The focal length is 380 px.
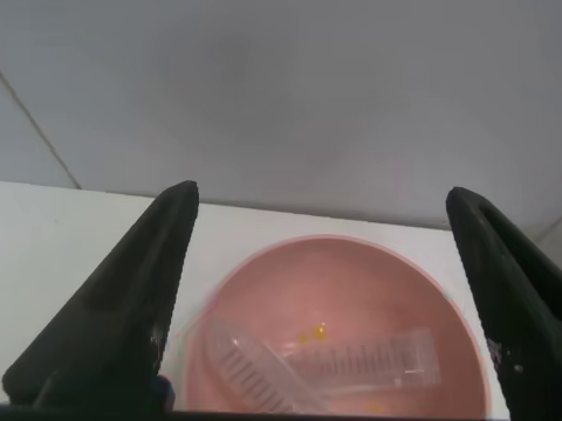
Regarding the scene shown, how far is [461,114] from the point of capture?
0.223 m

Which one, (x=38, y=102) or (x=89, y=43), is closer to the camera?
(x=89, y=43)

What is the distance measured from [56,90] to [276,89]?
0.141m

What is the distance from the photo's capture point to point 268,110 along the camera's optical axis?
23.7cm

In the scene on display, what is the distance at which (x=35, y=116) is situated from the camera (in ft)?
0.869

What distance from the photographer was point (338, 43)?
0.194 m

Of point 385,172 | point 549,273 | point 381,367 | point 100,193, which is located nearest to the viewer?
point 549,273

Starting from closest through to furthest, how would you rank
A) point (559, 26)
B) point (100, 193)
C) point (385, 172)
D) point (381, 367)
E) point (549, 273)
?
point (549, 273) < point (559, 26) < point (381, 367) < point (385, 172) < point (100, 193)

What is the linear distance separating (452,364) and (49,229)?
0.306 m

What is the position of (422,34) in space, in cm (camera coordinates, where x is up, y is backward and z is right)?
(8.7, -18.5, 7.0)

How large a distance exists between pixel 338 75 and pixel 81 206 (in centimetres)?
24.1

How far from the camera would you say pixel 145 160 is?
0.292 m

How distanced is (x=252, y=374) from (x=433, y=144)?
0.611 feet

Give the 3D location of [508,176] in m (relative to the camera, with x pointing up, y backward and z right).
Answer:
(0.024, -0.262, 0.160)

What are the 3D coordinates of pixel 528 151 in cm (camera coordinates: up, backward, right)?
(3.8, -24.2, 16.1)

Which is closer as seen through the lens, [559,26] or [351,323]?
[559,26]

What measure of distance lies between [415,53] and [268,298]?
162mm

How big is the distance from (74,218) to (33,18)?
161mm

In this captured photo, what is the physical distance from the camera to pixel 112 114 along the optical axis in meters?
0.255

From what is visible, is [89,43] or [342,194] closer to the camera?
[89,43]

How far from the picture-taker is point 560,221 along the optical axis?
29.7cm

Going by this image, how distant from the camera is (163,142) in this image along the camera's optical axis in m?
0.272

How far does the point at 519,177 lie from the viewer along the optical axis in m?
0.263
